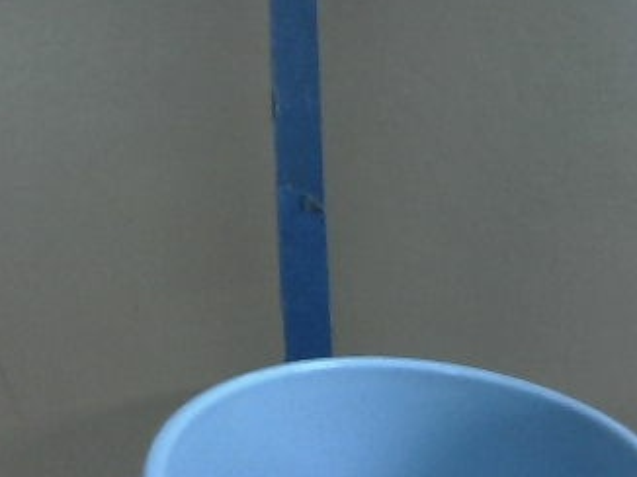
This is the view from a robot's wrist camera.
Camera-to-spot at pixel 305,153 range? Answer: around 18.9 cm
The spot at pixel 567,343 — depth? Answer: around 20.0 cm
Estimate how far from the lens the spot at pixel 499,241 is. Answer: around 19.6 cm
In this picture, how far from the camera is the spot at pixel 606,106? Answer: around 19.8 cm
